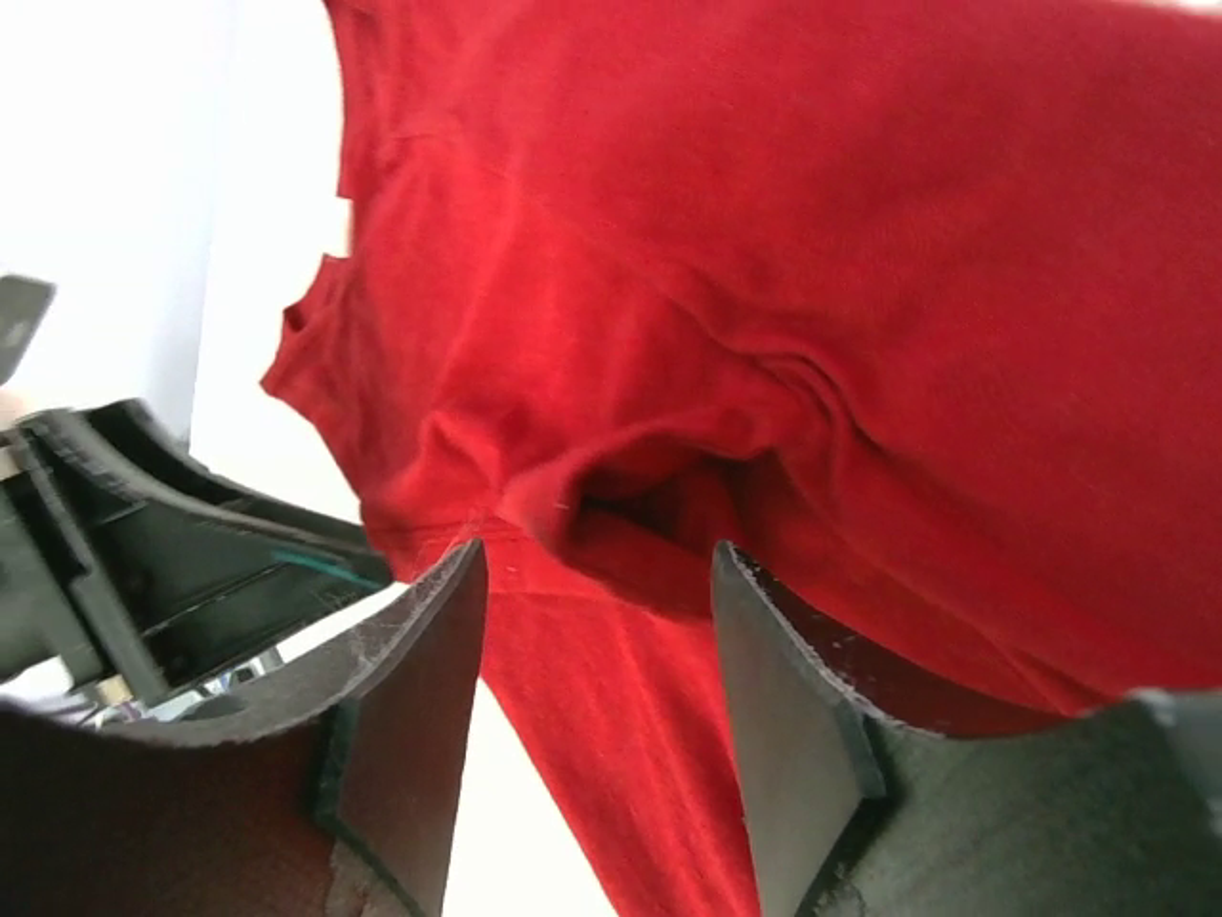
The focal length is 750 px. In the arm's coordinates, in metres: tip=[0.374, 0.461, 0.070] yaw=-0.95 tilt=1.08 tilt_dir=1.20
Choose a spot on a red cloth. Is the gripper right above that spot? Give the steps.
Red cloth: pixel (833, 285)
Where the gripper would land: (738, 540)
Error right in the image ≈ 0.029 m
Error up in the image ≈ 0.056 m
Image right, in the arm's axes = (cos(yaw), sin(yaw)) = (cos(-0.95), sin(-0.95)) = (0.582, -0.813)
Image up, in the arm's axes = (-sin(yaw), cos(yaw)) = (0.813, 0.582)
Move = error right * image right + error up * image up = 0.029 * (0.582, -0.813) + 0.056 * (0.813, 0.582) = (0.062, 0.009) m
New position = tip + move = (0.374, 0.461) + (0.062, 0.009) = (0.436, 0.470) m
Length of the move = sqrt(0.062^2 + 0.009^2) = 0.063 m
Lined up (within 0.02 m)? 0.063 >= 0.02, so no
